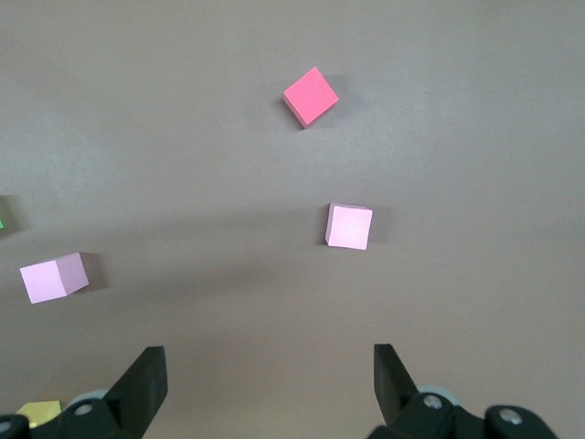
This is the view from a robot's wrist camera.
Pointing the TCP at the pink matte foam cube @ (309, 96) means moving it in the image up.
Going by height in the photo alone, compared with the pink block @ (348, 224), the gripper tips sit lower.
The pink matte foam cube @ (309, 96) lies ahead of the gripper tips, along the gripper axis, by 36.9 centimetres.
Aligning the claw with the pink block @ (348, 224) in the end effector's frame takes 9.8 centimetres right and 0.9 centimetres up.
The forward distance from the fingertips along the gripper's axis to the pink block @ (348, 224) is 38.9 centimetres.
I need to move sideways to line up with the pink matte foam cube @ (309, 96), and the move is 3.5 centimetres right.
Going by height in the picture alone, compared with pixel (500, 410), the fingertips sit higher.
